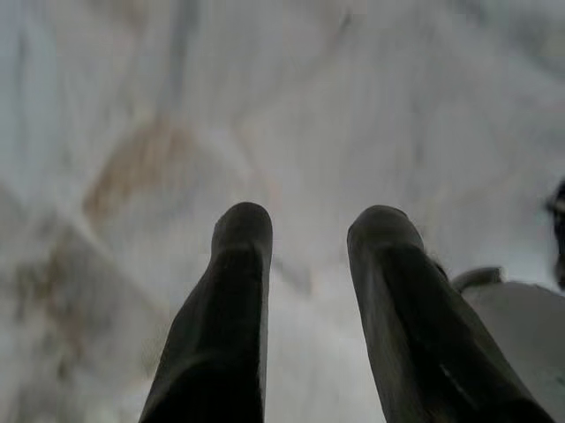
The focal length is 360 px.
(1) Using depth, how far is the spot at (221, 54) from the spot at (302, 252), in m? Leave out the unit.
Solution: 0.389
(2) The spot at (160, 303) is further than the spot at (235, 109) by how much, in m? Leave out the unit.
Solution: 0.116
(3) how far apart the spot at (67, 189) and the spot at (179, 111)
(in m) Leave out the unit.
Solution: 0.344
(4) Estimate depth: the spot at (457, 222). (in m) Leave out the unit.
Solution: 0.597
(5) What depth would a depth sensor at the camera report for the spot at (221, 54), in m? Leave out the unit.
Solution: 0.642
